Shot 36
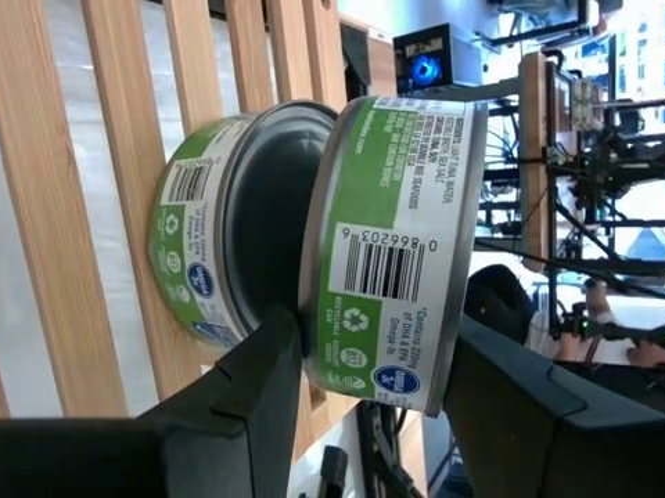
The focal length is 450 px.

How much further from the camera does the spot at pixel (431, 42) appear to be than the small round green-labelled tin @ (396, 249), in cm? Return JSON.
{"answer_cm": 171}
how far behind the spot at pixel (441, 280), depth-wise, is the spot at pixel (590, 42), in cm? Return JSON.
{"answer_cm": 321}
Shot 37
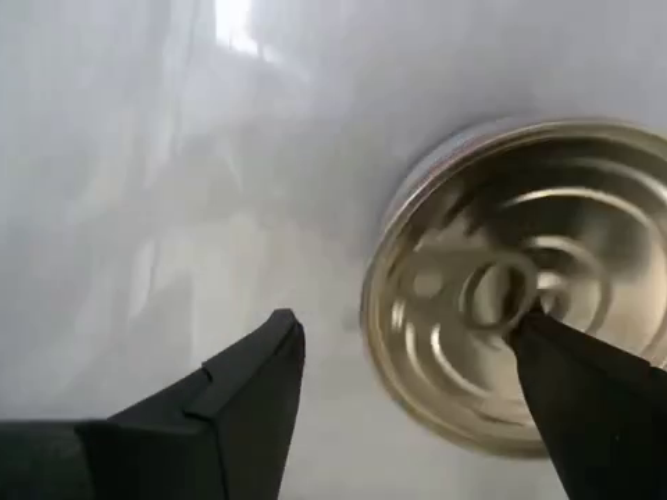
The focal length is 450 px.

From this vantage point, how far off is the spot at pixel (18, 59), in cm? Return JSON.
{"answer_cm": 12}
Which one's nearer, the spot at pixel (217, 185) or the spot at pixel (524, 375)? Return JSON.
{"answer": "spot at pixel (524, 375)"}
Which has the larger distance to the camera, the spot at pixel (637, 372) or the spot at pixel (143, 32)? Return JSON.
{"answer": "spot at pixel (143, 32)"}
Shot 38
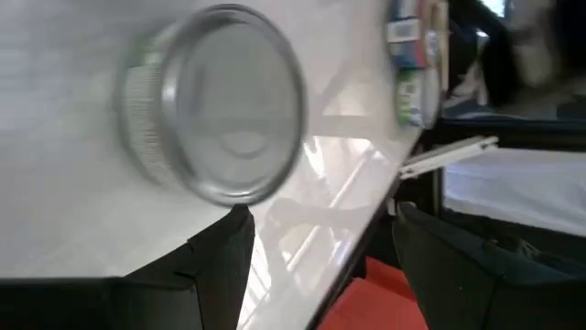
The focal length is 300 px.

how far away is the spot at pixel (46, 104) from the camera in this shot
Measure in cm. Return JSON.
{"answer_cm": 10}
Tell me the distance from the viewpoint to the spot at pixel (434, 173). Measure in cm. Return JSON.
{"answer_cm": 52}
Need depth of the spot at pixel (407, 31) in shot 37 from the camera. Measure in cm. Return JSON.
{"answer_cm": 10}
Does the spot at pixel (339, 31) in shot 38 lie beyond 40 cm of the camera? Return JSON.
{"answer": false}
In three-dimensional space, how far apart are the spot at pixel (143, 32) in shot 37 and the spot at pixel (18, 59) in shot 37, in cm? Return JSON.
{"answer_cm": 4}
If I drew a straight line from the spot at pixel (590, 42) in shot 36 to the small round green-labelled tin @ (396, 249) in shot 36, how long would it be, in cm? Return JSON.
{"answer_cm": 401}
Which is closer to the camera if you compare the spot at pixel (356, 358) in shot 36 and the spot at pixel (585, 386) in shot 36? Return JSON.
{"answer": "spot at pixel (585, 386) in shot 36"}
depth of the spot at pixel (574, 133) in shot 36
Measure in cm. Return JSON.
{"answer_cm": 178}
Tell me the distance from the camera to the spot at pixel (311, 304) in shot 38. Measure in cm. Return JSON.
{"answer_cm": 26}
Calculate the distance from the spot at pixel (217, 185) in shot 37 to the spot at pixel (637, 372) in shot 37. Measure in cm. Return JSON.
{"answer_cm": 11}
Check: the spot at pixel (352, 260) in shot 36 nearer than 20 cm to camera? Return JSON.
{"answer": true}
